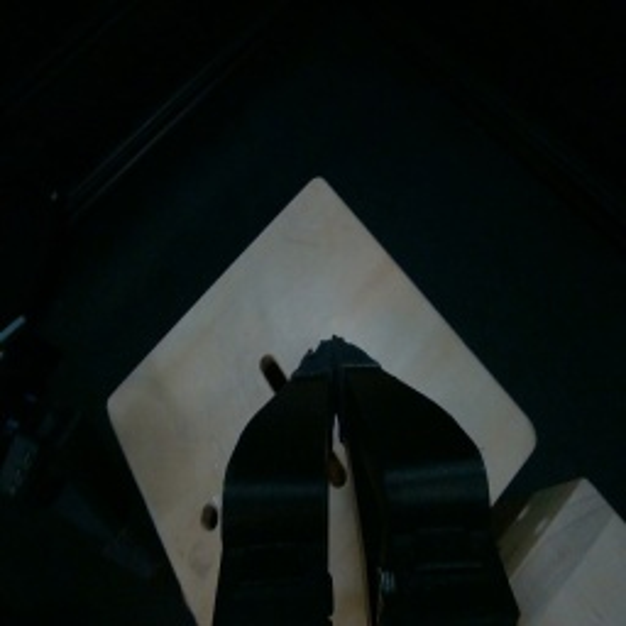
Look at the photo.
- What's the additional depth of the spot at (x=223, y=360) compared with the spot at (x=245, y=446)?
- 13.1 centimetres
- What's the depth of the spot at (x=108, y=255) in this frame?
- 44.2 centimetres
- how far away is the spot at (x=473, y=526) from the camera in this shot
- 7.1 centimetres
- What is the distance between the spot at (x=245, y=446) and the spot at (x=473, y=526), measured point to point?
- 4.6 centimetres
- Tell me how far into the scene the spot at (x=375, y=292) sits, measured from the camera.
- 20.7 centimetres
